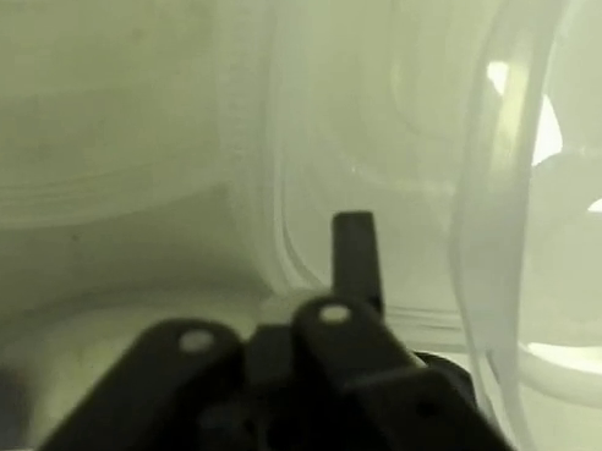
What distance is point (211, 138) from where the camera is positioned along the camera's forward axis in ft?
1.108

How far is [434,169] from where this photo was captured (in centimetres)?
33.1

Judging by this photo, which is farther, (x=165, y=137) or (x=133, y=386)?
(x=165, y=137)

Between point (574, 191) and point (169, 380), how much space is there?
0.783 ft

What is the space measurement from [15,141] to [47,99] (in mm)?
23

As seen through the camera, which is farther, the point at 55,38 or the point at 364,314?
the point at 55,38

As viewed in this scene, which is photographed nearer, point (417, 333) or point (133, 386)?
point (133, 386)

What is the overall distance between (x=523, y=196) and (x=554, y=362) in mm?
70

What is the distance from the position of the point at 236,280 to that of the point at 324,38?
4.63 inches

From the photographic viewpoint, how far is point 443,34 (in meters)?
0.303

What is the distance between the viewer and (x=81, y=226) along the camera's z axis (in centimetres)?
36.6

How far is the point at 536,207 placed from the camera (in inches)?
12.72

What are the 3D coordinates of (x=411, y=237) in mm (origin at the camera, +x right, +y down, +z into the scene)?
(43, 5, 349)

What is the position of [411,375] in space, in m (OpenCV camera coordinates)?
(0.013, 0.017, 0.104)

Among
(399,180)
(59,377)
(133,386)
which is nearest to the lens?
(133,386)

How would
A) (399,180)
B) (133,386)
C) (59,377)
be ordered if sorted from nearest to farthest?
1. (133,386)
2. (59,377)
3. (399,180)

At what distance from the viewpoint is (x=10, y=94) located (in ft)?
1.095

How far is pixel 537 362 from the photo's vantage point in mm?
347

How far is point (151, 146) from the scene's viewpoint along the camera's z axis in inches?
13.50

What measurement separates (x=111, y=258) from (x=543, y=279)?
0.174 m

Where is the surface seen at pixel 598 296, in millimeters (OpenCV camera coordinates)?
(112, 27, 334)

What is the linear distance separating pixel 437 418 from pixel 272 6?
0.753ft

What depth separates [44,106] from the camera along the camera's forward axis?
0.336 metres
